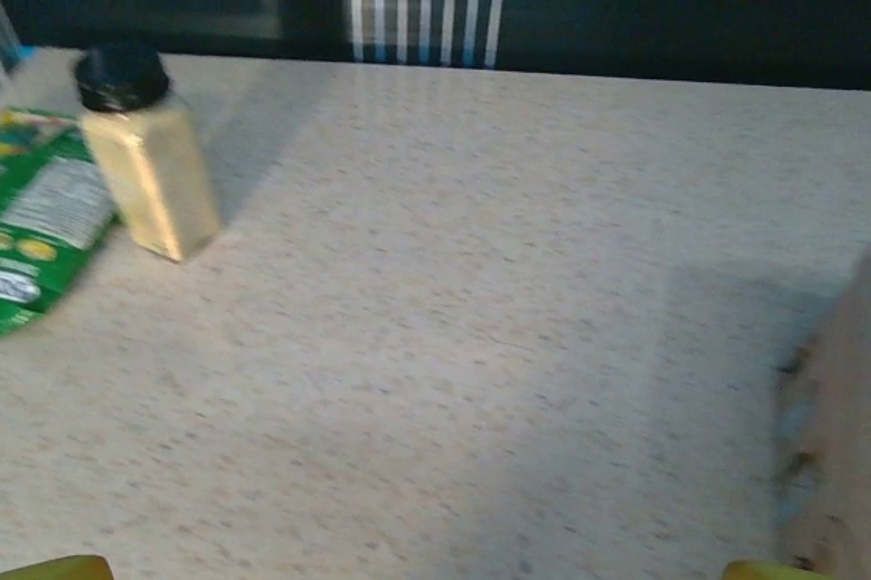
Which vertical direction in the image is the green tea packet from the black lid? Answer up or down.
down
From what you can see, is the black lid narrow enough to fit between fingers opened to 0.078 m? (Y/N)
Y
Considering only horizontal position, should the black lid be moved right or left to be centred in the frame?
right
